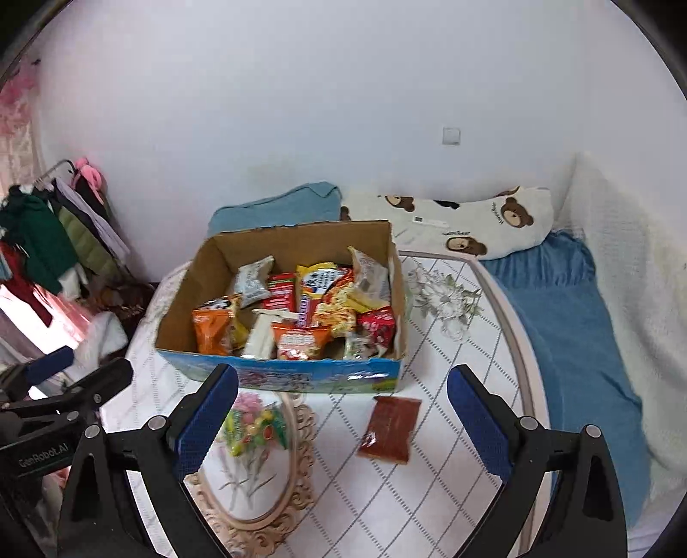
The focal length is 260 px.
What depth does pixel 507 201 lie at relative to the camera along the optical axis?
0.954 m

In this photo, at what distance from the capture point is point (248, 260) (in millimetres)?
491

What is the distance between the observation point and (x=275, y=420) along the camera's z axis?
33.2cm

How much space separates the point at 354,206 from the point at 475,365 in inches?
36.82

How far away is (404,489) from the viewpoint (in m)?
0.251

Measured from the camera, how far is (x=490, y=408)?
7.3 cm

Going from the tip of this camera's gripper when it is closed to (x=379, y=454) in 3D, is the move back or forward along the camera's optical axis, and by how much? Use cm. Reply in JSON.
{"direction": "forward", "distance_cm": 15.1}

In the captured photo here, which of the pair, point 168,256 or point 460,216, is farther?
point 168,256

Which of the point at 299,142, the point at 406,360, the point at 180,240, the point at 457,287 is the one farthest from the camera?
the point at 180,240

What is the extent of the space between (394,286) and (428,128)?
90.1 cm

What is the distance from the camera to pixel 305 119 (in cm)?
94.6

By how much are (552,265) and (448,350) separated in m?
0.893

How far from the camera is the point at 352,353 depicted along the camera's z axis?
1.131 ft

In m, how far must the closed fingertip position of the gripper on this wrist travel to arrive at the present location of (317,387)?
0.221

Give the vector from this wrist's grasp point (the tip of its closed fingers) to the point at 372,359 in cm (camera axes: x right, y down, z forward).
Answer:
(2.9, 3.3, 13.0)

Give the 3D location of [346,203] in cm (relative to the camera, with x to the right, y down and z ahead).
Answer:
(2.3, -39.1, 115.1)

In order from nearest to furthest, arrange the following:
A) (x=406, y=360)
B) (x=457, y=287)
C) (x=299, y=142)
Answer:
(x=406, y=360), (x=457, y=287), (x=299, y=142)

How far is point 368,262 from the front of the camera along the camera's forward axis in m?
0.416

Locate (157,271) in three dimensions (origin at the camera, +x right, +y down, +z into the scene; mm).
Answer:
(-1450, -153, 1731)

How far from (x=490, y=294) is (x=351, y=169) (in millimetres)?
891

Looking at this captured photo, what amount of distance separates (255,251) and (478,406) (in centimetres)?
46.2

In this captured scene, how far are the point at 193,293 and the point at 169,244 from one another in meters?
1.483

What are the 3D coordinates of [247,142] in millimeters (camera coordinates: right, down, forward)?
(-432, -682, 1033)

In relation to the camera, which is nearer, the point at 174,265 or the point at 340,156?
the point at 340,156

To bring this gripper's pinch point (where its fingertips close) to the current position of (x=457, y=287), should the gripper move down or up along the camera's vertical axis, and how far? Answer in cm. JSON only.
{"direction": "up", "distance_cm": 4.3}

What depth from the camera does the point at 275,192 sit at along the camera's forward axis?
48.06 inches

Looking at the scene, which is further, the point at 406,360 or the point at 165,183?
the point at 165,183
